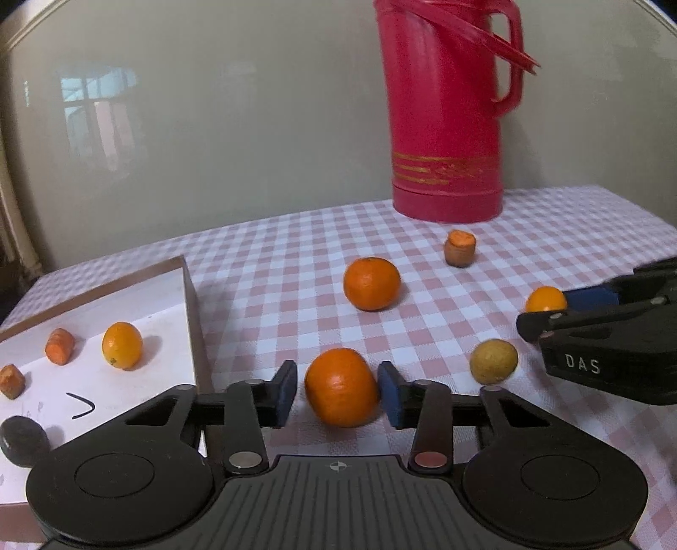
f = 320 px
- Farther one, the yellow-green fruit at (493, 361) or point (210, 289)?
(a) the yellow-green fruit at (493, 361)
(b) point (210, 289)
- b
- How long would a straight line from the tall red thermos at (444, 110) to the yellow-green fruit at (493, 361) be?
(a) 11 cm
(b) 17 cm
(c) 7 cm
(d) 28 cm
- d
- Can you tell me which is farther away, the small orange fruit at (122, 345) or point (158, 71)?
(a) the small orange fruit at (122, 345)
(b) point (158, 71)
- b
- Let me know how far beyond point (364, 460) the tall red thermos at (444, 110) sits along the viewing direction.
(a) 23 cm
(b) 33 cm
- a
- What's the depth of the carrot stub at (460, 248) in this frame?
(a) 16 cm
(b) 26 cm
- b
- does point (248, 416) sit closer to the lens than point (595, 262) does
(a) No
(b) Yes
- b
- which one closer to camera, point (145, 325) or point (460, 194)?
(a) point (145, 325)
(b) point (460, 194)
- a
